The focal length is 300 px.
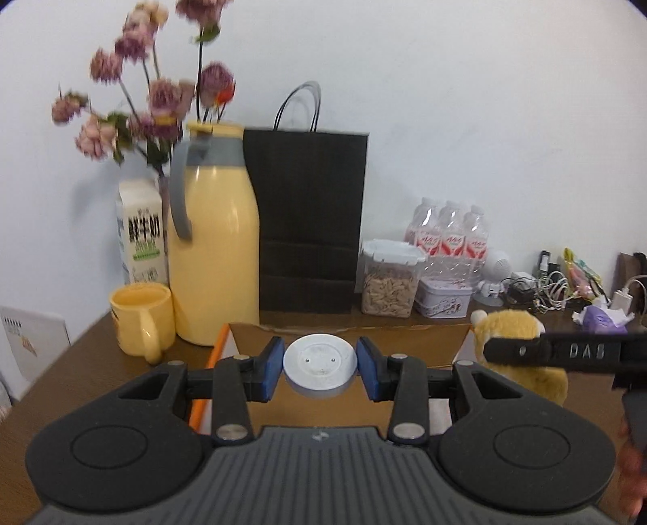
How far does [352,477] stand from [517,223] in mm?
812

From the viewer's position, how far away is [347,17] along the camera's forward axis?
1.622ft

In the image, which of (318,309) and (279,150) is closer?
(279,150)

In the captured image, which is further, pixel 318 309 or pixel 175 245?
pixel 318 309

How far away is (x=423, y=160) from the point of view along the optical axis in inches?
23.87

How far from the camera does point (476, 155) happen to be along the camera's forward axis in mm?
607

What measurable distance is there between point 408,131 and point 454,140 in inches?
4.53

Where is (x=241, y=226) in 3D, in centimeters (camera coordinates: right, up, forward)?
(-10.9, 5.9, 39.5)

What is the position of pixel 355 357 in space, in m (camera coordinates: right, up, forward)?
(0.015, -0.039, 0.130)

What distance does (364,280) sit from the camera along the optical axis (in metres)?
0.55

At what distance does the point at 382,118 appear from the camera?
576 millimetres

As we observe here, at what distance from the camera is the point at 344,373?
0.407ft

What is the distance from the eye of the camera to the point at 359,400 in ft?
1.08

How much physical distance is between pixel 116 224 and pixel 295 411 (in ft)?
1.99

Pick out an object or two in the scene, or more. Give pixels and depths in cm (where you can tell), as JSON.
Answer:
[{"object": "plush toy", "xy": [510, 324]}, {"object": "open cardboard box", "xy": [348, 339]}, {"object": "yellow thermos jug", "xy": [214, 250], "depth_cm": 37.9}]

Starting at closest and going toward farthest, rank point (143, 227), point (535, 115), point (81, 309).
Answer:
point (143, 227)
point (535, 115)
point (81, 309)

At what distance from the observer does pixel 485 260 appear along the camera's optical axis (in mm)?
639

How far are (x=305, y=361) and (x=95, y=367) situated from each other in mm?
365
